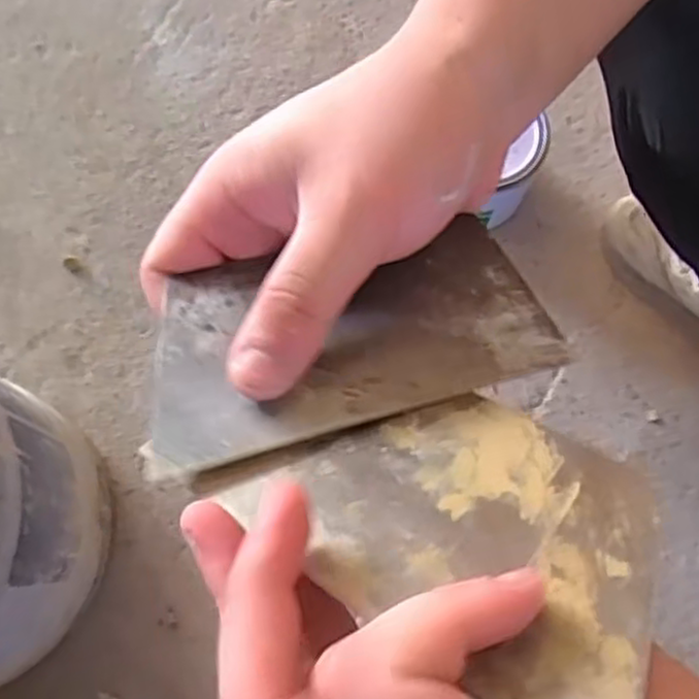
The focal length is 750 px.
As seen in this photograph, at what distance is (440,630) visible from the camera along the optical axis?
14.8cm

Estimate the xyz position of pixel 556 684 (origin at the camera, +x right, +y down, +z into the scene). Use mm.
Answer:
(43, 70, 156)

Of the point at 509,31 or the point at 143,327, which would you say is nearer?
the point at 509,31

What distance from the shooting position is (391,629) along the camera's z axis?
149 mm

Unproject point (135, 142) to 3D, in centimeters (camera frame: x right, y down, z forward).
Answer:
(-23.1, -22.3, 80.8)

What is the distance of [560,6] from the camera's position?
259mm

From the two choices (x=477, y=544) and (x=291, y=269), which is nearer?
(x=477, y=544)

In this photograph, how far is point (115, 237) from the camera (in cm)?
76.6

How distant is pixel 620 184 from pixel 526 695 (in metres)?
0.750

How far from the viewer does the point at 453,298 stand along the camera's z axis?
24.6cm

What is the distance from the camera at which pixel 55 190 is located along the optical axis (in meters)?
0.785

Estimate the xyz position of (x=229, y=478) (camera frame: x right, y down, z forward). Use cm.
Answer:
(-3.3, 3.5, 20.3)

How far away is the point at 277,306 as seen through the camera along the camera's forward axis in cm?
20.9

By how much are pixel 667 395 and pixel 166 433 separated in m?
0.648

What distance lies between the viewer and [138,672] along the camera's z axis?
2.114 ft

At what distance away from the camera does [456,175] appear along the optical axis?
8.95 inches

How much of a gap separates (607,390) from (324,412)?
0.589 meters

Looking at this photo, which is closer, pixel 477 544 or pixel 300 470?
pixel 477 544

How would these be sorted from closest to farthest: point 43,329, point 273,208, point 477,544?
point 477,544 < point 273,208 < point 43,329

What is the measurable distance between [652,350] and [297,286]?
2.111 feet

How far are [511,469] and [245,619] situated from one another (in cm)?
8.0

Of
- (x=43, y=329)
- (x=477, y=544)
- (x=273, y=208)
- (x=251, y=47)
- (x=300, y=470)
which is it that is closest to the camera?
(x=477, y=544)

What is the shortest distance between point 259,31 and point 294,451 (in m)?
0.774
